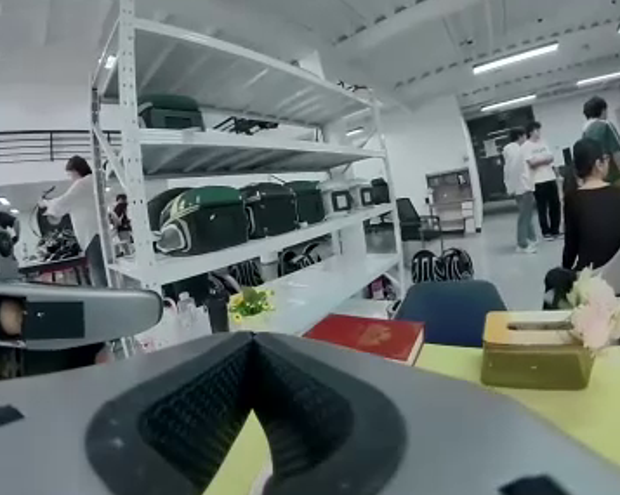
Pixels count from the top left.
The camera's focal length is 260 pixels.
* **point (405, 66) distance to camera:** 3444 mm
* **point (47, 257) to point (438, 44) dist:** 4935 mm
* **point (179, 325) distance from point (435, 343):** 856 mm
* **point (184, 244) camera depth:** 848 mm
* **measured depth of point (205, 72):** 1011 mm
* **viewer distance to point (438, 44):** 2842 mm
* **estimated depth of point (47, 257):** 1383 mm
